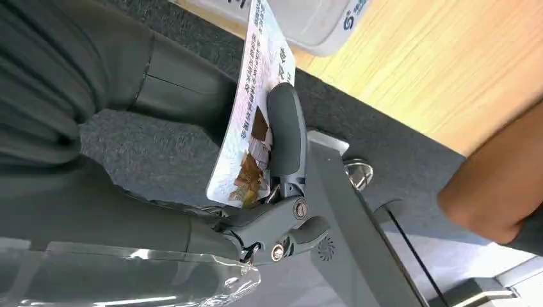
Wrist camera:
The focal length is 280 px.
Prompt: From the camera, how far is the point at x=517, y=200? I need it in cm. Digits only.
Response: 42.7

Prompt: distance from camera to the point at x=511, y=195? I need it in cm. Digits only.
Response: 43.0

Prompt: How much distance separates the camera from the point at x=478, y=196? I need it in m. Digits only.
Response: 0.462

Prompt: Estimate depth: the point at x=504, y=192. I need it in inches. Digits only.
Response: 17.1

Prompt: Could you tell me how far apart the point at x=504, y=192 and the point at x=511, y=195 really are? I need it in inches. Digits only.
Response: 0.4

